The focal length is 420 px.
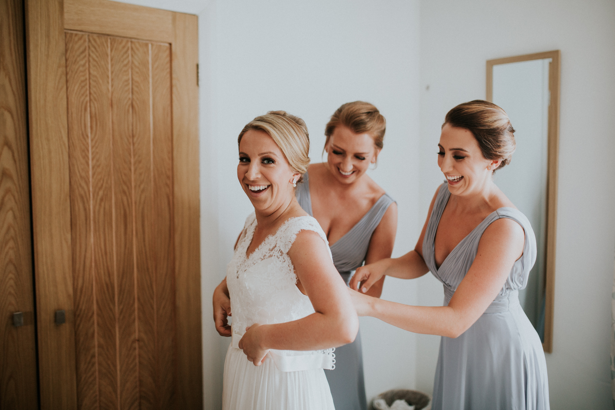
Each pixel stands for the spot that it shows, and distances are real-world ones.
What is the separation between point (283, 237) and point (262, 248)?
0.12 m

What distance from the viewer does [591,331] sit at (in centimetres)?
222

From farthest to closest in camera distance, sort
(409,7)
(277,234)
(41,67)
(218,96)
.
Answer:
(409,7), (218,96), (41,67), (277,234)

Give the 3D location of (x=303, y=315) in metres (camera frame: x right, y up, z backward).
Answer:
(-0.01, -0.35, -1.33)

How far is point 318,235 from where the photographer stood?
122cm

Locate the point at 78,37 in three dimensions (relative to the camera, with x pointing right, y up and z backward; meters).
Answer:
(-0.94, 0.69, -1.73)

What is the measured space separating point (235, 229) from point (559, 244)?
1750 millimetres

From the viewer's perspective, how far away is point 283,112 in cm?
143

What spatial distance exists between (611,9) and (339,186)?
1.62 m

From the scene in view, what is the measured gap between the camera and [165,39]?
1896 mm

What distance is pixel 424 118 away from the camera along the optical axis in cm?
293

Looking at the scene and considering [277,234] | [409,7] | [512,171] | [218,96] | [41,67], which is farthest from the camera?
[409,7]

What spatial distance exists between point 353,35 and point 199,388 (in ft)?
7.10

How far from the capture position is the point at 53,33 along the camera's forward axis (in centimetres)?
168

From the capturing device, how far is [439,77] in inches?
111

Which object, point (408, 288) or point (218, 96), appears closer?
point (218, 96)

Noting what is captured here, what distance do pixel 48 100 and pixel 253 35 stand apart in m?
0.97

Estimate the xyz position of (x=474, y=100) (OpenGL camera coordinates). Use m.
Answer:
(0.59, 0.37, -1.48)

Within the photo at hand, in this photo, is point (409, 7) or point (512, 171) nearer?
point (512, 171)

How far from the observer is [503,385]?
1.52m

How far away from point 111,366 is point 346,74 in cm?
199

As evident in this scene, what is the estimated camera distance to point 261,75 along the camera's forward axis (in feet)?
6.98

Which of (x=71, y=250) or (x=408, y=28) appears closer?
(x=71, y=250)
